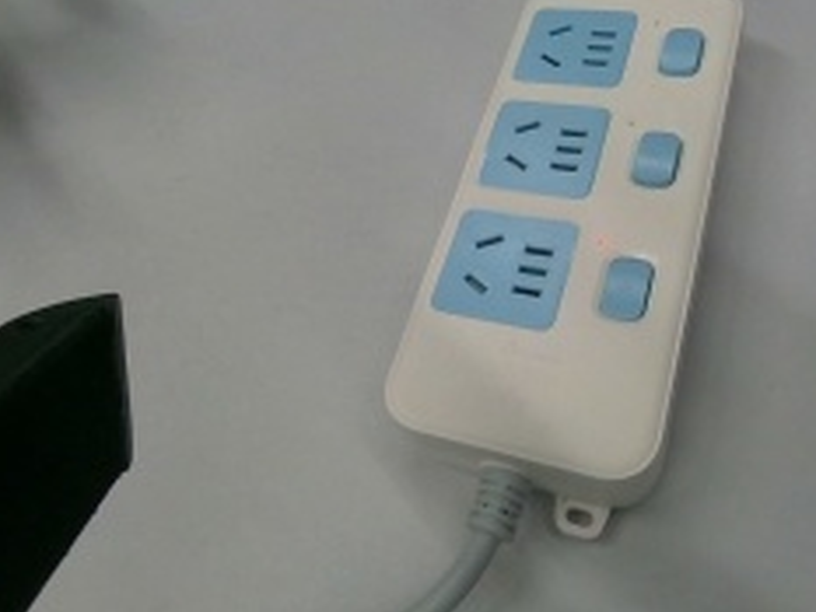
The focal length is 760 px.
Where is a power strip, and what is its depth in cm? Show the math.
Location: (541, 354)
Edge pixels: (445, 225), (696, 272)
Span in the image = sqrt((696 - 445)^2 + (272 - 225)^2) = 255 px
Real span: about 7.0 cm
Distance from the camera = focal length * real span / span in the image = 760 * 7.0 / 255 = 20.9 cm
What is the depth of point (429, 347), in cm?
20.2
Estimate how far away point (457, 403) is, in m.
0.19
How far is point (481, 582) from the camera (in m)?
0.20
